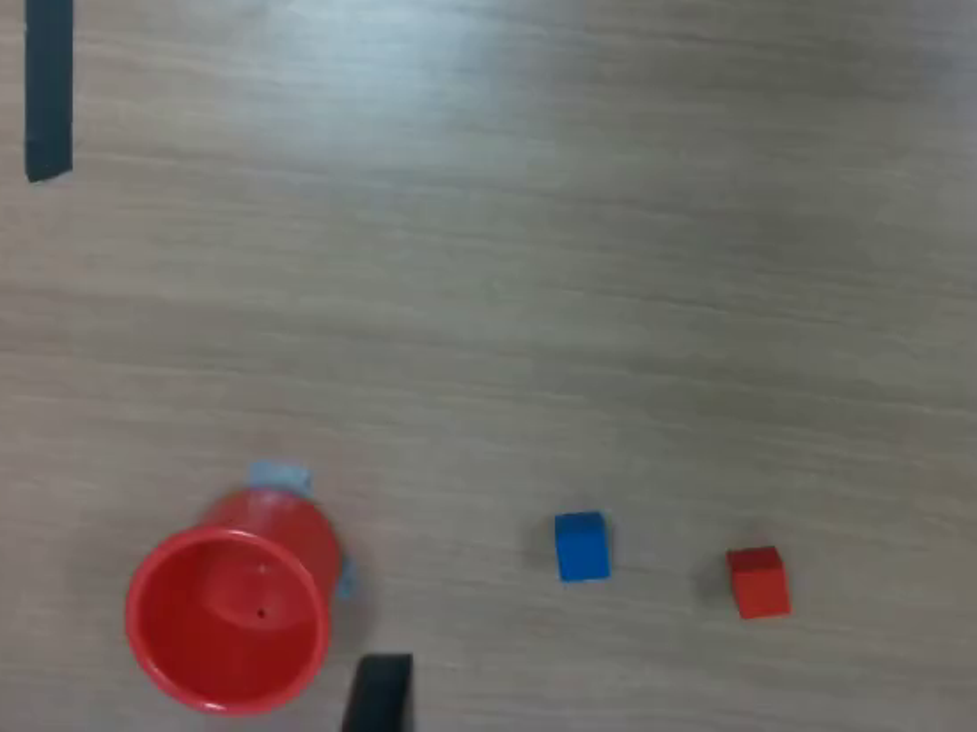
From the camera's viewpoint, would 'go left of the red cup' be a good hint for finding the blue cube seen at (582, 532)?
No.
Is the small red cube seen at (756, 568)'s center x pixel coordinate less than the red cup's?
No.
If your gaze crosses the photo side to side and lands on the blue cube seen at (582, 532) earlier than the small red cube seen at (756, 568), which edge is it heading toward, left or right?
Right.
